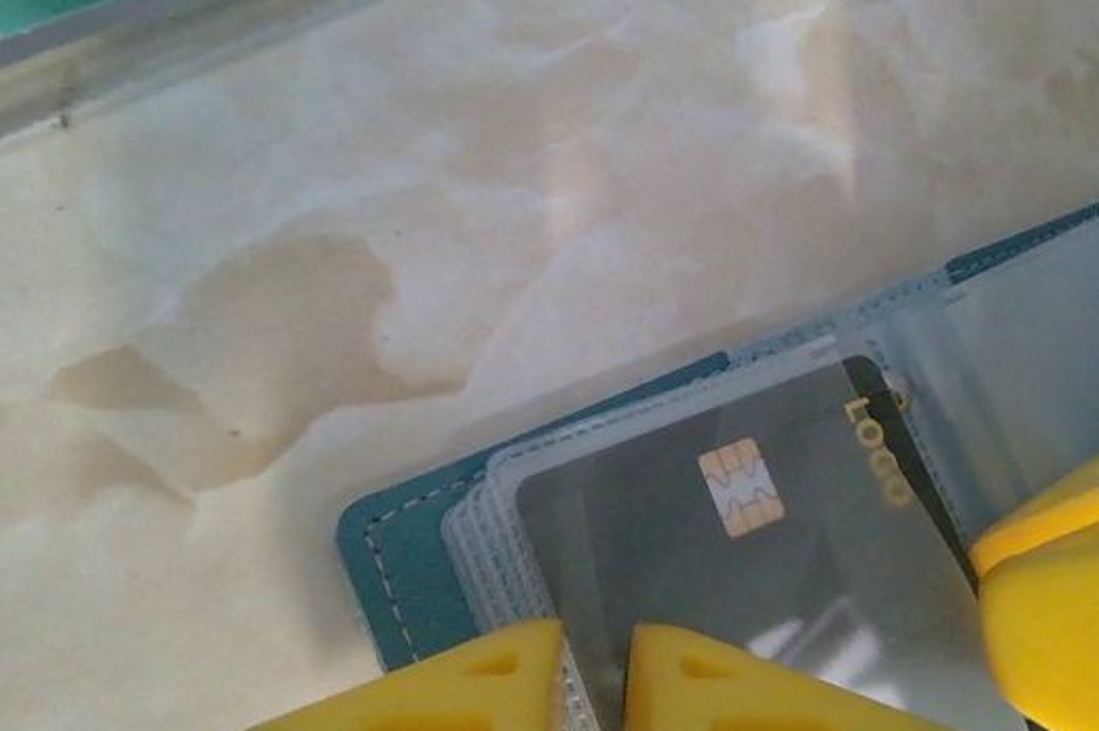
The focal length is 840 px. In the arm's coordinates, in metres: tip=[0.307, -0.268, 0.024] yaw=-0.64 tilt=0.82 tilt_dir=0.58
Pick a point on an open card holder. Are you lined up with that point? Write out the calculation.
Open card holder: at (402, 558)
Going straight down, the gripper lands at: (597, 666)
Offset right in the image ≈ -0.023 m
Offset up in the image ≈ 0.012 m
Image right, in the arm's axes = (cos(yaw), sin(yaw)) = (cos(-0.64), sin(-0.64)) = (0.802, -0.597)
Image up, in the arm's axes = (-sin(yaw), cos(yaw)) = (0.597, 0.802)
Move = offset right · image right + offset up · image up = -0.023 · (0.802, -0.597) + 0.012 · (0.597, 0.802) = (-0.011, 0.023) m
New position = tip + move = (0.307, -0.268) + (-0.011, 0.023) = (0.296, -0.245) m
Distance to move = √((-0.011)² + 0.023²) = 0.025 m
Lined up (within 0.02 m)? 0.025 ≥ 0.02, so no
